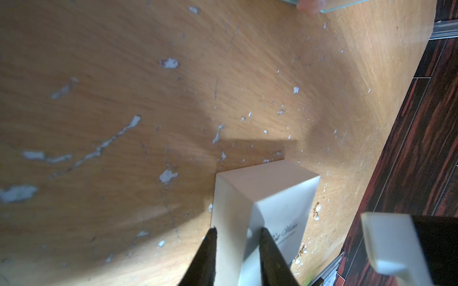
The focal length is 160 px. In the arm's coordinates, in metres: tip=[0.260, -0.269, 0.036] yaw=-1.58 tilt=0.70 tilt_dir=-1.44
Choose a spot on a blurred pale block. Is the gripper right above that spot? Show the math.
Blurred pale block: pixel (389, 247)
Where the gripper would land: (232, 234)
Gap right in the picture ~ 0.061 m
Gap up in the picture ~ 0.000 m
Picture right, in the arm's axes = (cos(yaw), sin(yaw)) = (cos(-1.58), sin(-1.58)) = (-0.009, -1.000)
Picture up, in the arm's axes = (-sin(yaw), cos(yaw)) = (1.000, -0.009)
Move = gap right * picture right + gap up * picture up = 0.061 * (-0.009, -1.000) + 0.000 * (1.000, -0.009) = (-0.001, -0.061) m
Target = tip + move = (0.260, -0.269) + (-0.001, -0.061) = (0.259, -0.330) m
Distance to move = sqrt((-0.001)**2 + (-0.061)**2) = 0.061 m
Lined up (within 0.02 m)? 0.061 >= 0.02, so no
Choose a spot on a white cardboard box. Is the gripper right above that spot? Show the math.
White cardboard box: pixel (262, 188)
Where the gripper would land: (232, 234)
Gap right in the picture ~ 0.020 m
Gap up in the picture ~ 0.023 m
Picture right, in the arm's axes = (cos(yaw), sin(yaw)) = (cos(-1.58), sin(-1.58)) = (-0.009, -1.000)
Picture up, in the arm's axes = (-sin(yaw), cos(yaw)) = (1.000, -0.009)
Move = gap right * picture right + gap up * picture up = 0.020 * (-0.009, -1.000) + 0.023 * (1.000, -0.009) = (0.023, -0.020) m
Target = tip + move = (0.260, -0.269) + (0.023, -0.020) = (0.283, -0.289) m
Distance to move = sqrt(0.023**2 + (-0.020)**2) = 0.030 m
Lined up (within 0.02 m)? 0.030 >= 0.02, so no
